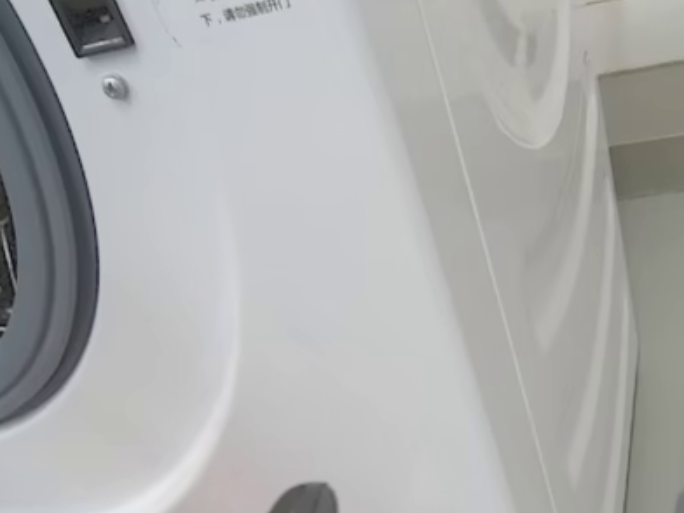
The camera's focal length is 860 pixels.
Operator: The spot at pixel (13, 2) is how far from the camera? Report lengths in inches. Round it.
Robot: 13in.
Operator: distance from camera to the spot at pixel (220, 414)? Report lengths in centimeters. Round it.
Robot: 38cm.
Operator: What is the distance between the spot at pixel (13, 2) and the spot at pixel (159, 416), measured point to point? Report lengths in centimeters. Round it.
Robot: 18cm.
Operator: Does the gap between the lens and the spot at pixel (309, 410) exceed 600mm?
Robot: No.
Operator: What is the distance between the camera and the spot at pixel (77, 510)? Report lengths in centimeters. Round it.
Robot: 47cm.
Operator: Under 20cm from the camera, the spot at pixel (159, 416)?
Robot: No.
